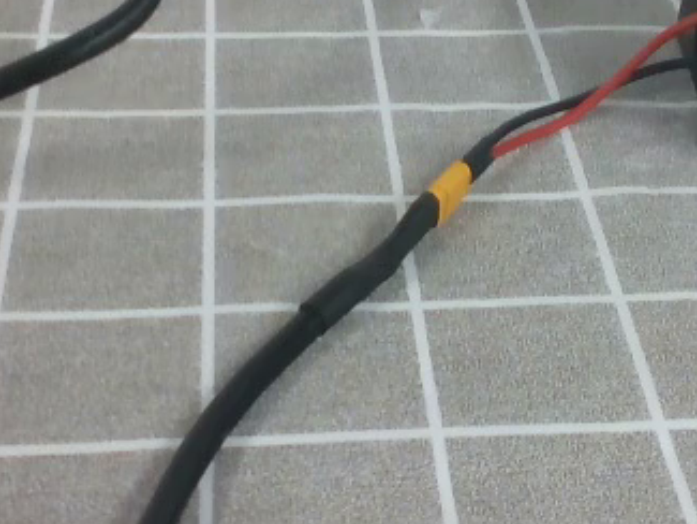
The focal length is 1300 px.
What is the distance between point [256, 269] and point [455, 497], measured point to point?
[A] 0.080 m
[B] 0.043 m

A

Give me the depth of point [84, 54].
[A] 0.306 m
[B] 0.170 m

A

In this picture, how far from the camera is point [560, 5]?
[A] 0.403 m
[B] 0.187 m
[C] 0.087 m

A

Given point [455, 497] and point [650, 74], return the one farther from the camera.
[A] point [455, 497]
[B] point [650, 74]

B

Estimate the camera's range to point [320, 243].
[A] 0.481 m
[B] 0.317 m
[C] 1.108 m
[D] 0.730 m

B

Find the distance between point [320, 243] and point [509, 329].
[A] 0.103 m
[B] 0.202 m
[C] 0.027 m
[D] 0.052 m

D

